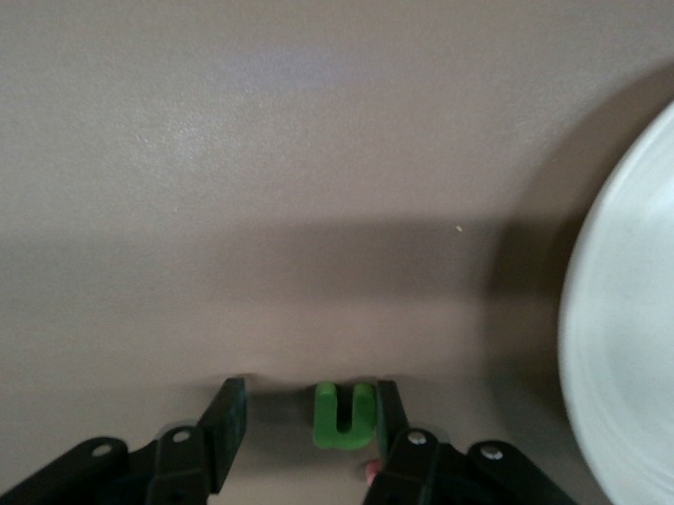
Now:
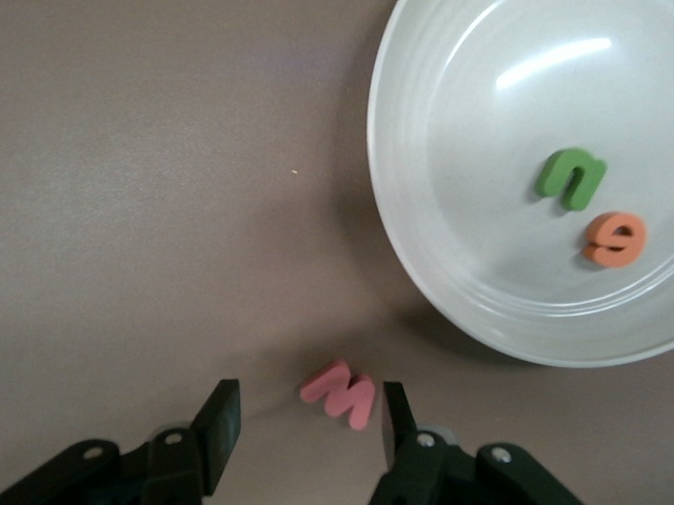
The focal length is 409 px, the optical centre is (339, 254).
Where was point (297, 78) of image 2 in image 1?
[505, 126]
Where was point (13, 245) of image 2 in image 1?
[108, 198]
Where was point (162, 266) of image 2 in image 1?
[267, 281]
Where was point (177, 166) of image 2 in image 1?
[330, 176]
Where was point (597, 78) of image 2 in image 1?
out of view
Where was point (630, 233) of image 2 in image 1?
out of view
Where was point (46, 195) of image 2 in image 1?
[168, 155]
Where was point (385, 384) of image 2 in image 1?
on the gripper
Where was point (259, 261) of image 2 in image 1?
[379, 314]
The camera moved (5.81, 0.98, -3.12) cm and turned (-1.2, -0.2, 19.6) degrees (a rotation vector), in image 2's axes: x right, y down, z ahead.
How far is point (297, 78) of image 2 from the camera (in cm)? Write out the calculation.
In image 1: (505, 126)
Lens distortion: small
Corrected for the turn = (505, 126) rotated by (1.2, 0.2, -19.6) degrees = (453, 67)
Shift in x = 453 − 297 = 156 px
Pixels from centre = 453 − 339 = 114 px
Depth = (focal length × move right − pixels from centre × move ahead) / shift = (409 × 5.81 − 114 × (-3.12)) / 156 = (2376.29 − (-355.68)) / 156 = 2731.97 / 156 = 17.5 cm
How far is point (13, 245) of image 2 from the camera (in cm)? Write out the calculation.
In image 1: (108, 198)
Lens distortion: small
Corrected for the turn = (108, 198) rotated by (1.2, 0.2, -19.6) degrees = (103, 270)
Shift in x = 103 − 13 = 90 px
Pixels from centre = 103 − 339 = -236 px
Depth = (focal length × move right − pixels from centre × move ahead) / shift = (409 × 5.81 − (-236) × (-3.12)) / 90 = (2376.29 − 736.32) / 90 = 1639.97 / 90 = 18.2 cm
